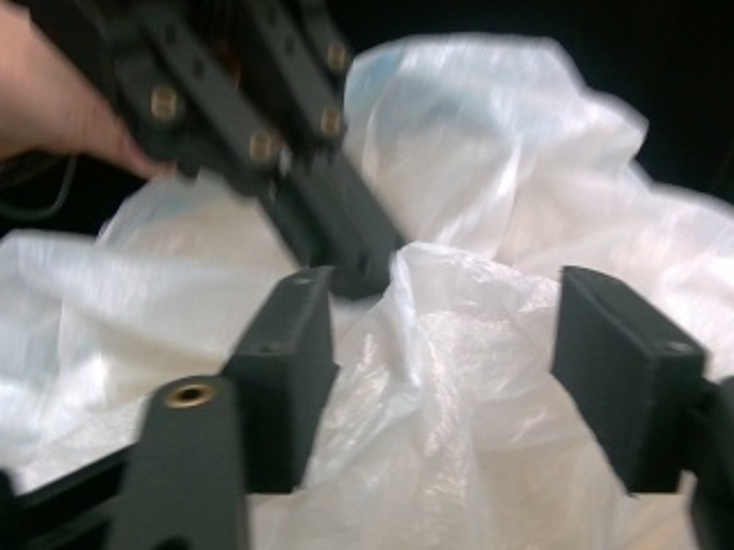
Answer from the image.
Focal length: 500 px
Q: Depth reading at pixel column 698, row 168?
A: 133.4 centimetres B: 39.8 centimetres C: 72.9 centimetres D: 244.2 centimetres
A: A
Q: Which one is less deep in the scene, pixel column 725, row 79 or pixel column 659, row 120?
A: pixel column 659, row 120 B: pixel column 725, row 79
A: B
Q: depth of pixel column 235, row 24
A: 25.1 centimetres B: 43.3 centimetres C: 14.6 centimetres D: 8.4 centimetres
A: C
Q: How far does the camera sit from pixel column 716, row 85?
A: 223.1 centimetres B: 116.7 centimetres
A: B
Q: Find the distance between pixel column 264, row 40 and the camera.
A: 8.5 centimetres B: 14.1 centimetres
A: B
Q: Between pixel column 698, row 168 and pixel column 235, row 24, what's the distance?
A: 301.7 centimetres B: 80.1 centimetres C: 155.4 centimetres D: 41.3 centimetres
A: C
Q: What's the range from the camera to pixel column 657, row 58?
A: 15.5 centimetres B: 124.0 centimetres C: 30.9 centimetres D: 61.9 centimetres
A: B
